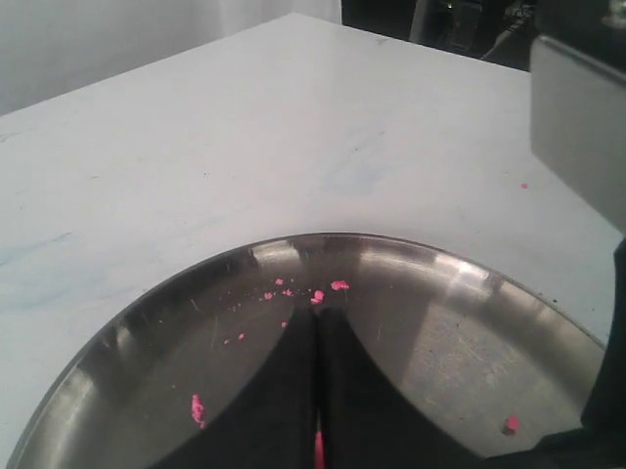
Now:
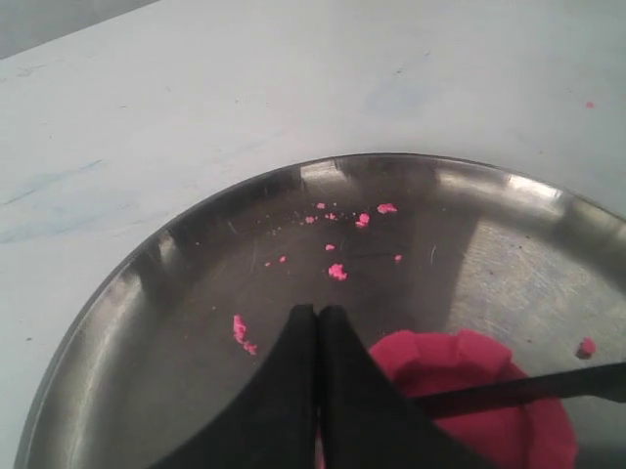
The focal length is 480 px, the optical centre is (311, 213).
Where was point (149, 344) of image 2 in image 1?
[110, 425]
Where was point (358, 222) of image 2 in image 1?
[313, 298]
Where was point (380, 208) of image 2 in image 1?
[334, 285]
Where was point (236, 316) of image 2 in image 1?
[194, 395]
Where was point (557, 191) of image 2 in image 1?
[486, 273]
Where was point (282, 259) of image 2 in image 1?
[240, 336]
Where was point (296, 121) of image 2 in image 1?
[259, 195]
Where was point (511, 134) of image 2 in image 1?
[453, 212]
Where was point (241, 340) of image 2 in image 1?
[198, 419]
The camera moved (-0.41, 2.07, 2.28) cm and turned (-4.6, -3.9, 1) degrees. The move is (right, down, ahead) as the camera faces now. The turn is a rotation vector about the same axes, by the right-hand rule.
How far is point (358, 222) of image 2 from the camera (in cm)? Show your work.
Match in image 1: (313, 298)
Lens distortion: small
Corrected for the turn = (313, 298) rotated by (4.6, 3.9, -1) degrees = (347, 259)
Disparity in y = 259 − 222 = 37 px
Pixels from centre = 259 − 213 = 46 px
Depth = (focal length × move down − pixels from centre × move ahead) ÷ disparity = (480 × 2.07 − 46 × 2.28) ÷ 37 = (993.6 − 104.88) ÷ 37 = 888.72 ÷ 37 = 24.0 cm
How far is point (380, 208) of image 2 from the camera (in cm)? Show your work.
Match in image 1: (334, 285)
Lens distortion: small
Corrected for the turn = (334, 285) rotated by (4.6, 3.9, -1) degrees = (367, 246)
Disparity in y = 246 − 208 = 38 px
Pixels from centre = 246 − 213 = 33 px
Depth = (focal length × move down − pixels from centre × move ahead) ÷ disparity = (480 × 2.07 − 33 × 2.28) ÷ 38 = (993.6 − 75.24) ÷ 38 = 918.36 ÷ 38 = 24.2 cm
